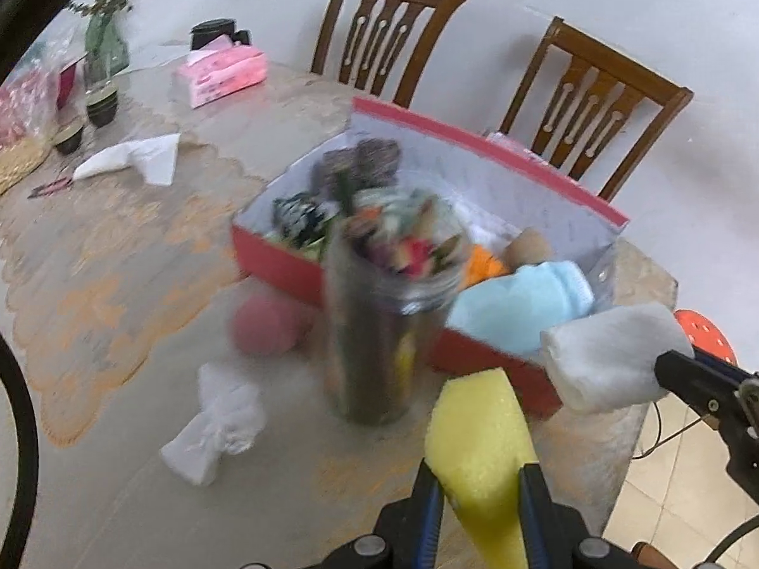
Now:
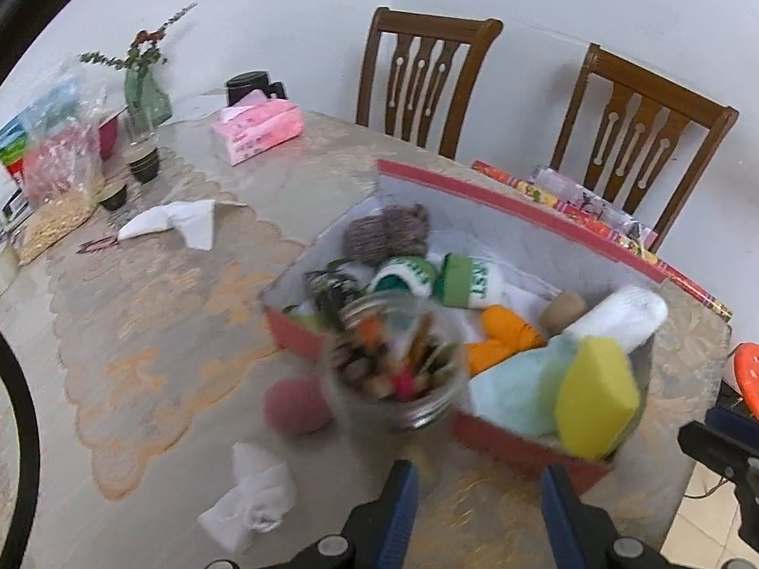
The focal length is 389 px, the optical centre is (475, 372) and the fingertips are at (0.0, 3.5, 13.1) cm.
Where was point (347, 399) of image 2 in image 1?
[356, 275]
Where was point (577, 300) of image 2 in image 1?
[542, 236]
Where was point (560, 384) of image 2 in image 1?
[531, 308]
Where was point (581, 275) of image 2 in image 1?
[543, 217]
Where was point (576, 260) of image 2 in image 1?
[540, 203]
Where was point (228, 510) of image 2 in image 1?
[194, 438]
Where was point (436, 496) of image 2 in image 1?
[409, 418]
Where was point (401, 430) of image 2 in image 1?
[400, 316]
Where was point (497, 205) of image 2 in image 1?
[470, 146]
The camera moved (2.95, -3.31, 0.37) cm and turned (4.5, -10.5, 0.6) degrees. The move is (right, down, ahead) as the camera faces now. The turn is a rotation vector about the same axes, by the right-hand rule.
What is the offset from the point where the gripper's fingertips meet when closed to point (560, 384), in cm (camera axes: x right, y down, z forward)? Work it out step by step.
Same point in image 1: (531, 308)
Lens distortion: small
Without the rotation = (531, 308) rotated by (-4.5, 10.5, -0.6) degrees = (605, 336)
Shift in y = 336 - 384 = -48 px
Pixels from centre = 336 - 372 = -36 px
Depth = (focal length · move down - pixels from centre · move ahead) / shift = (389 · (-3.31) - (-36) · 0.37) / (-48) = (-1287.59 - (-13.32)) / (-48) = -1274.27 / (-48) = 26.5 cm
Right of the camera = (x - centre x) · depth / focal length = (560 - 475) · 26.5 / 389 = 5.8 cm
Down from the camera = (y - centre y) · depth / focal length = (384 - 372) · 26.5 / 389 = 0.8 cm
Offset = (right, down, depth) - fingertips = (5.8, 0.8, 26.5) - (0.0, 3.5, 13.1) = (5.8, -2.7, 13.4) cm
Would closing now pinch that exact spot? no
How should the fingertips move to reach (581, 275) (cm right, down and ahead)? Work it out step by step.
Same point in image 1: (543, 217)
Lens distortion: small
Without the rotation = (543, 217) rotated by (-4.5, 10.5, -0.6) degrees = (615, 244)
Shift in x = 615 - 581 = 34 px
Pixels from centre = 615 - 475 = 140 px
Depth = (focal length · move right - pixels from centre · move ahead) / shift = (389 · 2.95 - 140 · 0.37) / 34 = (1147.55 - 51.8) / 34 = 1095.75 / 34 = 32.2 cm
Right of the camera ≈ 9.1 cm
Down from the camera ≈ -8.4 cm
Offset = (right, down, depth) - fingertips = (9.1, -8.4, 32.2) - (0.0, 3.5, 13.1) = (9.1, -11.9, 19.1) cm
Would closing now pinch that exact spot? no
